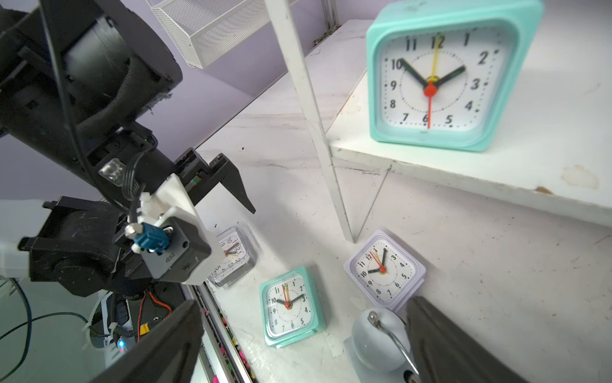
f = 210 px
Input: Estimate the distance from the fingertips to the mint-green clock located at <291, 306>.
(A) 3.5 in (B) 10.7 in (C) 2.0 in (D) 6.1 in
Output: (D) 6.1 in
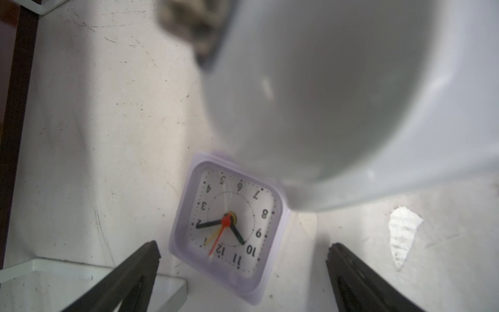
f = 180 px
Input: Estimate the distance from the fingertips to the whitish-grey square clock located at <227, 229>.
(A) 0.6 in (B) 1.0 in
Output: (A) 0.6 in
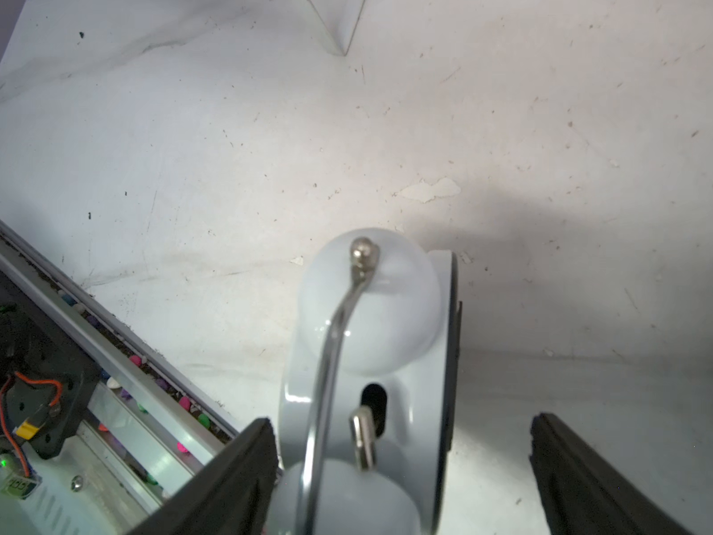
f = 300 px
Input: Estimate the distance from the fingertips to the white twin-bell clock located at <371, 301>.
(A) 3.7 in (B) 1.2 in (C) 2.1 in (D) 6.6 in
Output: (C) 2.1 in
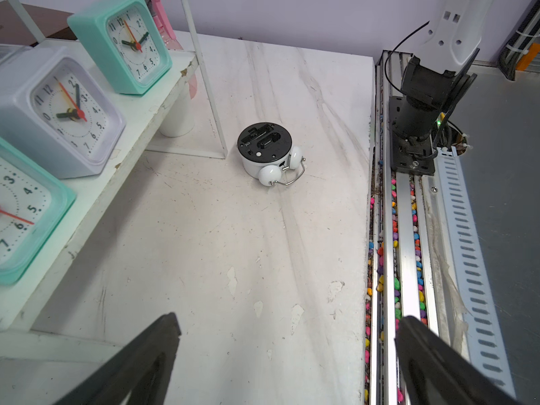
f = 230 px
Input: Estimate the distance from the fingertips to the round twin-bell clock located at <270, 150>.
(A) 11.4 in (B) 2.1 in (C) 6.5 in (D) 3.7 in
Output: (A) 11.4 in
